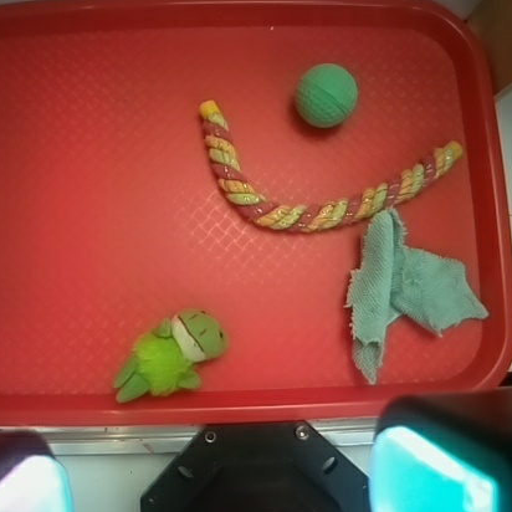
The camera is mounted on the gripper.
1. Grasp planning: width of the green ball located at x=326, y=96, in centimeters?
Approx. 4.1 centimeters.
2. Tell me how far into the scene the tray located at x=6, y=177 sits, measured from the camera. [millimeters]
Approx. 283 millimeters.
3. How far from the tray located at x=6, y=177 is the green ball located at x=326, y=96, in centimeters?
Approx. 22.5 centimeters.
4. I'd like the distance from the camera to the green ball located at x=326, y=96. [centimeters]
Approx. 26.1 centimeters.
